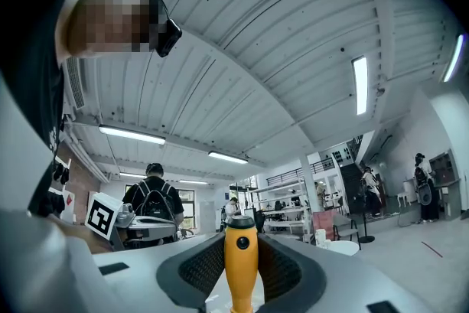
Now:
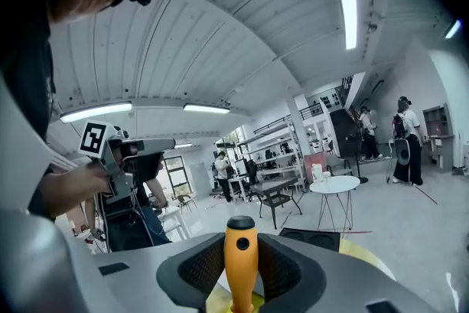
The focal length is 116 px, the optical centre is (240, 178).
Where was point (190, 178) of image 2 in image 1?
[197, 214]
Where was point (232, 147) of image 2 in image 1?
[244, 191]
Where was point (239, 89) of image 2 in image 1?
[259, 145]
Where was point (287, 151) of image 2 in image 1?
[296, 204]
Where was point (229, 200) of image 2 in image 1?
hidden
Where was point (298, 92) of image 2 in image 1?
[311, 151]
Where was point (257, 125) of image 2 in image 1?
[271, 174]
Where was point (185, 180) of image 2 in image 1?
[192, 215]
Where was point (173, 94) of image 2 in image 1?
[202, 139]
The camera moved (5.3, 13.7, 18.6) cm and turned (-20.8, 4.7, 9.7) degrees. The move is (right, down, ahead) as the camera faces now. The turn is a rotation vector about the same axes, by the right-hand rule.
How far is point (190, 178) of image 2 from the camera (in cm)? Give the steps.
In image 1: (197, 214)
Lens distortion: small
Without the rotation = (197, 214) rotated by (20.8, -4.7, -9.7) degrees = (192, 179)
Parallax in x = 192 - 190 = 2 px, too small to triangulate
Depth: about 570.1 cm
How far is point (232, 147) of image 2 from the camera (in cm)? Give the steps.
In image 1: (244, 191)
Lens distortion: small
Without the rotation = (244, 191) rotated by (20.8, -4.7, -9.7) degrees = (233, 148)
Parallax in x = 233 - 232 = 1 px, too small to triangulate
Depth: about 617.9 cm
